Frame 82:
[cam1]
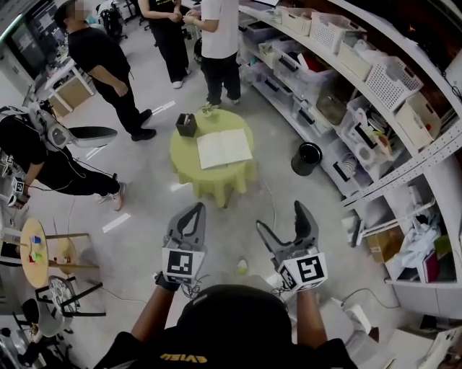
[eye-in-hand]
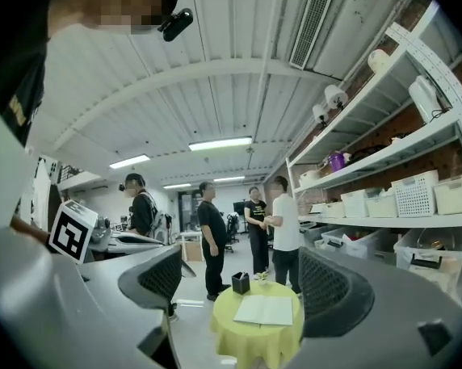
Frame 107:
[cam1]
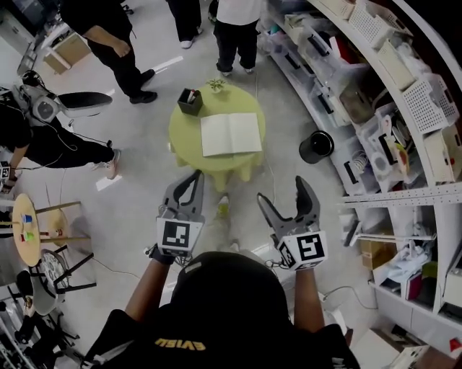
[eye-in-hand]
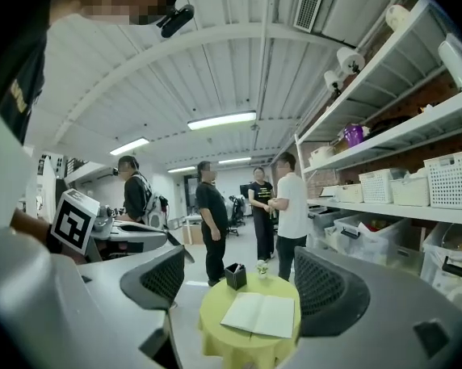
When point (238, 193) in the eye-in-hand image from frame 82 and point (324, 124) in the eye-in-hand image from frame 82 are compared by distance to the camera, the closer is point (324, 124) in the eye-in-hand image from frame 82.
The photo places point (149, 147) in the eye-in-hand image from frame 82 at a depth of 2.66 m.
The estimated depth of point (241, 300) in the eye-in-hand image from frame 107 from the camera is 0.47 m.
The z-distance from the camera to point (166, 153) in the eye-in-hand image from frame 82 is 3.11 m.
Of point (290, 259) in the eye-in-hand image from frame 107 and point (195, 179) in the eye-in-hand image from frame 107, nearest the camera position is point (290, 259) in the eye-in-hand image from frame 107.
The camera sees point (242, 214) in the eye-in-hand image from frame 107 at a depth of 3.69 m.
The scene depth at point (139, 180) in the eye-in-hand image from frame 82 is 1.23 m.
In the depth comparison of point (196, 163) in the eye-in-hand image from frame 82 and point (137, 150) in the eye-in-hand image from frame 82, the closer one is point (137, 150) in the eye-in-hand image from frame 82.
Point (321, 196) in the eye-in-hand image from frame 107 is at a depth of 1.45 m.
